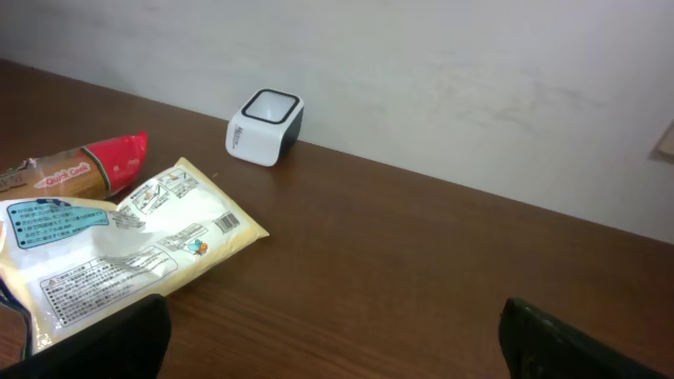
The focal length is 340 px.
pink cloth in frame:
no
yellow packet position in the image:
(117, 247)
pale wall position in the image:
(421, 74)
